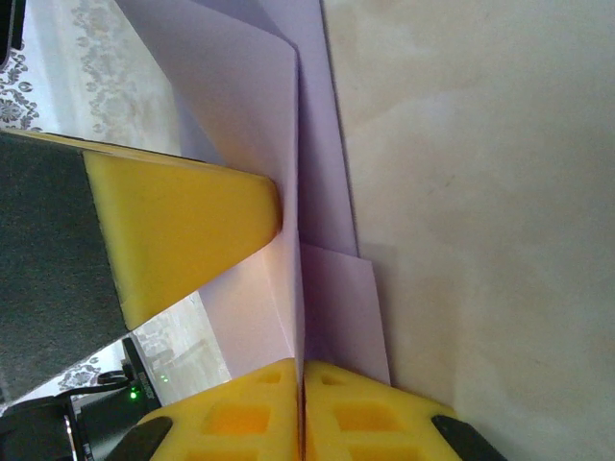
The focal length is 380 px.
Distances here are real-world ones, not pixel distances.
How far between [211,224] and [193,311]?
0.13 meters

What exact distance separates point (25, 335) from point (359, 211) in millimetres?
69

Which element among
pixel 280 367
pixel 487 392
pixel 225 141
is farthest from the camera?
pixel 225 141

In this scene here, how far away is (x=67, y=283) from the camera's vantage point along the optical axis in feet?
0.23

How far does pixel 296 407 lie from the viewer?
67 mm

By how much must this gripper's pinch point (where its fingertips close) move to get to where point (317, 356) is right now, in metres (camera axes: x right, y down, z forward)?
(0.002, -0.005, 0.001)

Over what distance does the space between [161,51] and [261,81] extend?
0.168 feet

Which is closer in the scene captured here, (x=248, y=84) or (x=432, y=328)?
(x=432, y=328)

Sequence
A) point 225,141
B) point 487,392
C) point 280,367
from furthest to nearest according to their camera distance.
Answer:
point 225,141, point 280,367, point 487,392

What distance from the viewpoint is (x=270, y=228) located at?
0.09m

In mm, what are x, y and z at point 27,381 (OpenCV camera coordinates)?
(-56, 29, 74)

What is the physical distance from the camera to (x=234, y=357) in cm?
14.8

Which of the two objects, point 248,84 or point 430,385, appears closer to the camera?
point 430,385

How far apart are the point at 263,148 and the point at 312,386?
0.06 metres

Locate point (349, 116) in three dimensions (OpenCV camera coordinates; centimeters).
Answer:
(0.8, -2.2, 7.1)

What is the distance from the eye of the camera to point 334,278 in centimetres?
8.3

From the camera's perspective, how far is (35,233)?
69mm

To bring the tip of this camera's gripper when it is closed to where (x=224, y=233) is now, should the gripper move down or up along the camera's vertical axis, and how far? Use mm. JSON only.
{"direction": "up", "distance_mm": 35}

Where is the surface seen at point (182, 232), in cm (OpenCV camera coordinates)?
(-2.5, 0.0, 7.6)

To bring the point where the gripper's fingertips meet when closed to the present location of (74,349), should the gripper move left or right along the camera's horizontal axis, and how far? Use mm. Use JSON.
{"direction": "left", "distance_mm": 46}

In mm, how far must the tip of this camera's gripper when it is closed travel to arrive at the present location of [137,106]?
173

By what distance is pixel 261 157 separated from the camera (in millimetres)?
94

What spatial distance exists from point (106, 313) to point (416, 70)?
70 mm

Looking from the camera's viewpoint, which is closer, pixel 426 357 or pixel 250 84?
pixel 426 357

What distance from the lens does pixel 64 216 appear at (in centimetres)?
6.9

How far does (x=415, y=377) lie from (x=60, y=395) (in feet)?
1.41

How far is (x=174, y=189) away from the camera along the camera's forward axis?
7.6 centimetres
